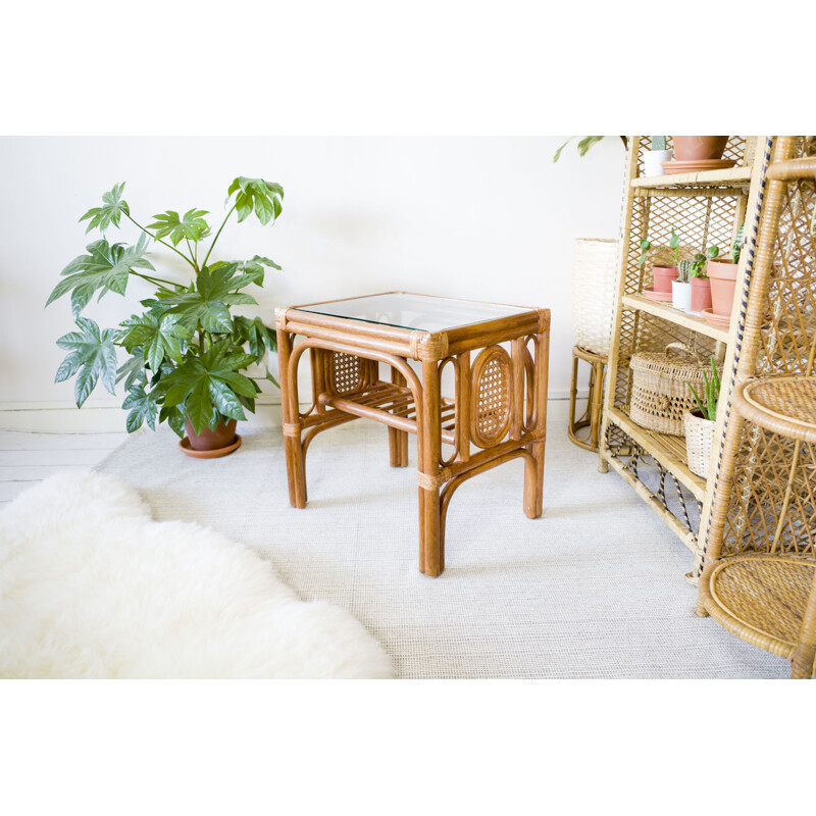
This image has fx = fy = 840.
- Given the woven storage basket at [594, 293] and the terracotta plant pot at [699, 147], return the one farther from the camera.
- the woven storage basket
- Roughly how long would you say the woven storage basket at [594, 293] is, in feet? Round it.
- around 1 ft
